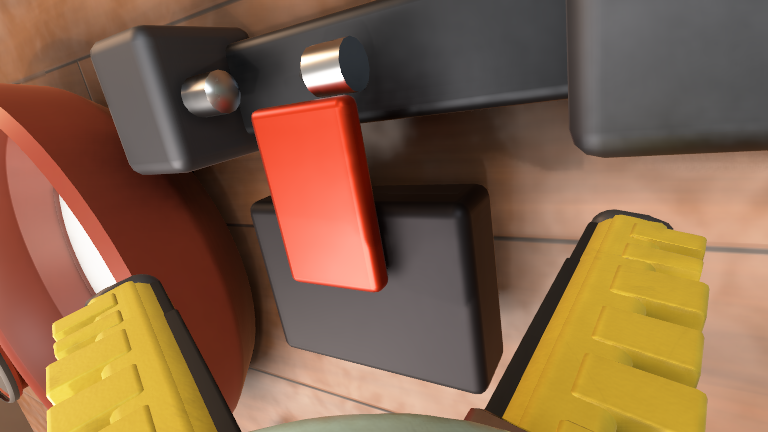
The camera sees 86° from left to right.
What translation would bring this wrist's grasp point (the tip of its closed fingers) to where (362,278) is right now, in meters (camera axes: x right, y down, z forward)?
(-0.007, 0.005, 0.052)

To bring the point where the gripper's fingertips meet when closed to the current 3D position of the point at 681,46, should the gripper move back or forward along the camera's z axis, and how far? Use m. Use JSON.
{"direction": "back", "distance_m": 0.035}

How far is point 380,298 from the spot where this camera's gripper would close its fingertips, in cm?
7.1

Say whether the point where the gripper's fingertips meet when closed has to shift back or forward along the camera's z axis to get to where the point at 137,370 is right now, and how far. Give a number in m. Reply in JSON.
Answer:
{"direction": "back", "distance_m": 0.039}

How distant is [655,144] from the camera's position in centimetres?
9.1

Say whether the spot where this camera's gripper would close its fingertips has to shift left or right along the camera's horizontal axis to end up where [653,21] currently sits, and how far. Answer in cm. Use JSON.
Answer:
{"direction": "right", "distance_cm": 5.7}

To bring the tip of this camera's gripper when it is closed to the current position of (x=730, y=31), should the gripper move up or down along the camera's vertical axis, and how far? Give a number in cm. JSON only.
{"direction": "up", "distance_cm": 5.5}

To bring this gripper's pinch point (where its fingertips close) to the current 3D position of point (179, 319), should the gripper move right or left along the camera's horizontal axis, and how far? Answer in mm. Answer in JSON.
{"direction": "left", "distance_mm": 44}

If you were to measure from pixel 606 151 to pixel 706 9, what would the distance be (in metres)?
0.032

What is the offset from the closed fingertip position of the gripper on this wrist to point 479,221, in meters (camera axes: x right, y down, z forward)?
(0.040, -0.018, 0.047)

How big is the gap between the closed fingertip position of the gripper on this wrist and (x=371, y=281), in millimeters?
51

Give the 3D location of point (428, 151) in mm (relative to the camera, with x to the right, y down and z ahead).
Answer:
(22, -32, 206)

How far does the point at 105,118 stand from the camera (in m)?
0.267

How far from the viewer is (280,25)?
22.4cm

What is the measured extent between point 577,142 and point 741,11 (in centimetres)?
3.7

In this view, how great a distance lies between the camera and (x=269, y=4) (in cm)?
22.3

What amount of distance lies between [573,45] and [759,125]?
0.039 metres

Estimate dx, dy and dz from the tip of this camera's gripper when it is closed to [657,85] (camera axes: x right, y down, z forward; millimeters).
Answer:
(60, -48, -30)

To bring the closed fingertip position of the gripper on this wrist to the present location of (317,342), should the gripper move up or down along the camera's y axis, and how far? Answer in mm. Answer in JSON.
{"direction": "down", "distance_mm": 48}

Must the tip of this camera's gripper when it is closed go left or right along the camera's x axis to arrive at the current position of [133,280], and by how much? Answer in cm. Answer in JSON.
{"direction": "left", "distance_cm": 6.3}
